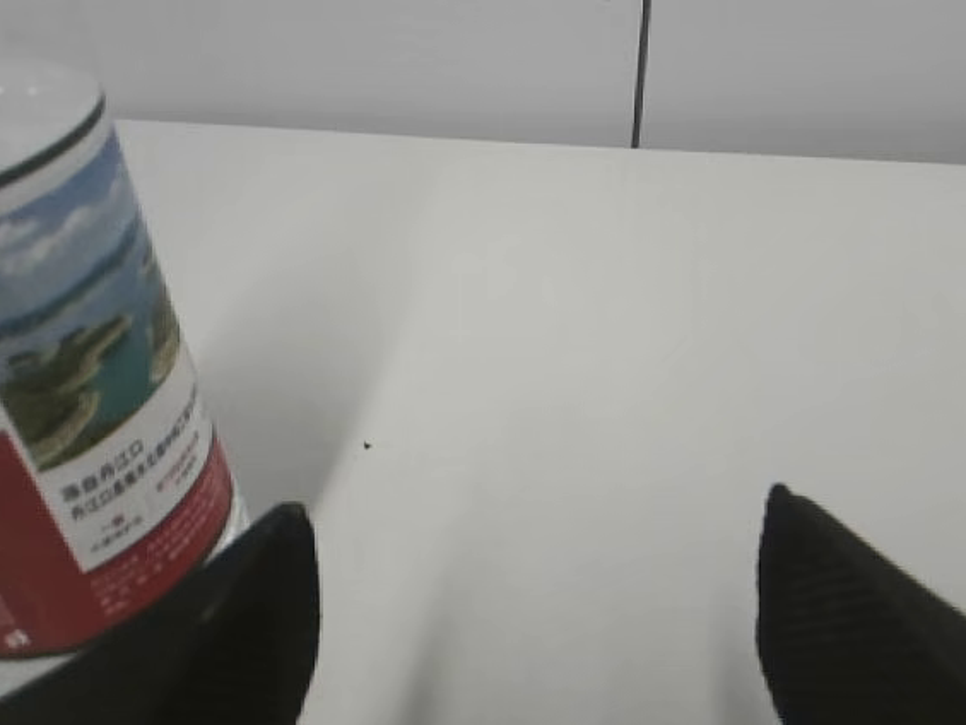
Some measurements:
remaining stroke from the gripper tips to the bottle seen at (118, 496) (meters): 0.03
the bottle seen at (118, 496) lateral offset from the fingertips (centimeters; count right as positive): -7
